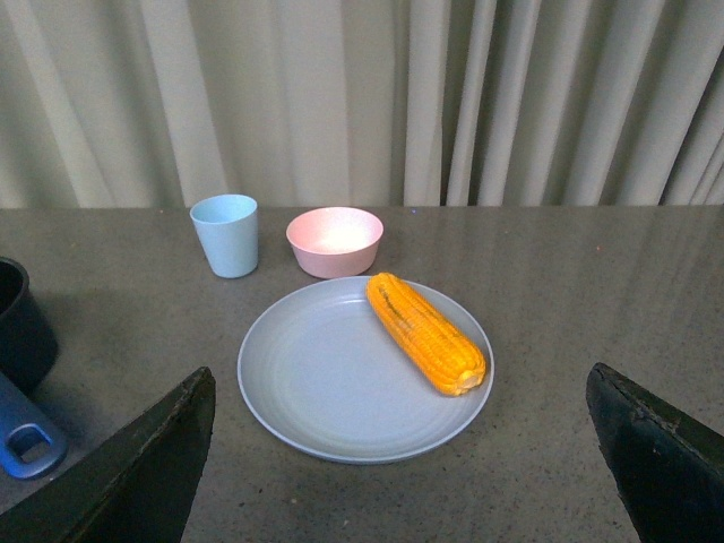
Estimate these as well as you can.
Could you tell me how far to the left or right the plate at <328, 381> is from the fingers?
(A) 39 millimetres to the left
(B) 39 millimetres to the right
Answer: (A) 39 millimetres to the left
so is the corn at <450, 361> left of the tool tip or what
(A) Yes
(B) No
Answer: (B) No
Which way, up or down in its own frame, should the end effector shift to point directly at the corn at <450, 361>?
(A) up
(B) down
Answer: (B) down
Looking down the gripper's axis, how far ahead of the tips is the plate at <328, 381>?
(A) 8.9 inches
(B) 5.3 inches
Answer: (A) 8.9 inches
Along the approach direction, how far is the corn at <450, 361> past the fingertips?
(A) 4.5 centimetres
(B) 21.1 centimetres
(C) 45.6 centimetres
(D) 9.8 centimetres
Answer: (B) 21.1 centimetres
